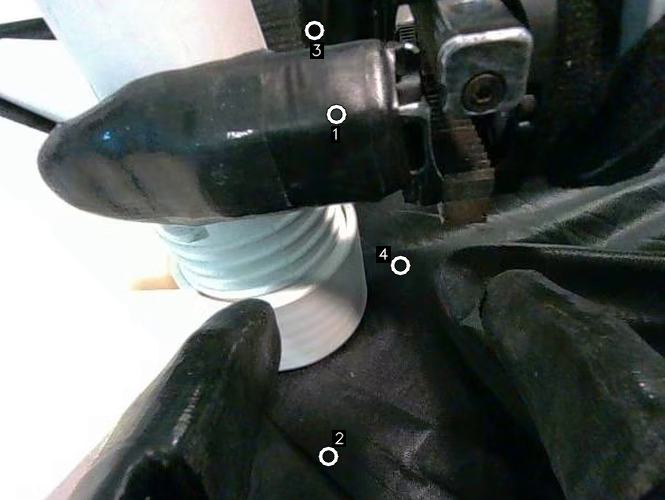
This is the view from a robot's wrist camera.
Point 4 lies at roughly 16.1 centimeters from the camera.
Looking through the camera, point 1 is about 6.4 centimeters away.
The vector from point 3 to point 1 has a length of 2.5 centimeters.
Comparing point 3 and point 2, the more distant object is point 2.
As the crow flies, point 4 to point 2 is 6.9 centimeters.
